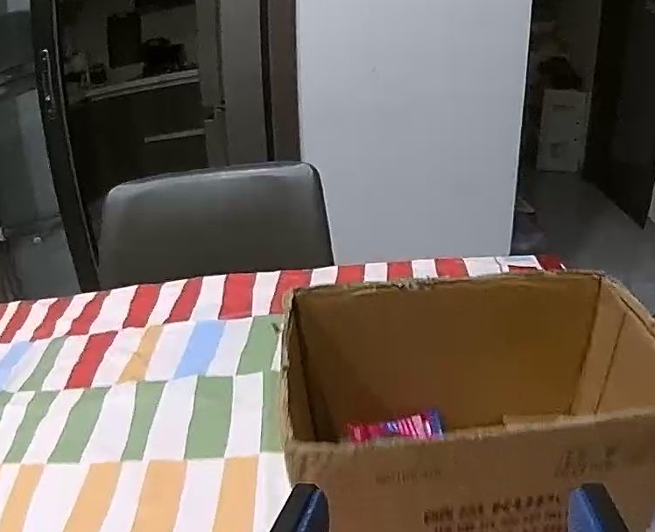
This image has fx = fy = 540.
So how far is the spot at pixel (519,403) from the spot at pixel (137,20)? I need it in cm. Roughly 364.8 cm.
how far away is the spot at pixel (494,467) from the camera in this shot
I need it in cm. Roughly 23.6 cm.
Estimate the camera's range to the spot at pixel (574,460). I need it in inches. Roughly 9.3 in.
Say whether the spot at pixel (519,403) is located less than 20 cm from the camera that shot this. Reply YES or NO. NO.
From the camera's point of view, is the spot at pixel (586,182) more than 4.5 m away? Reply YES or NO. NO.
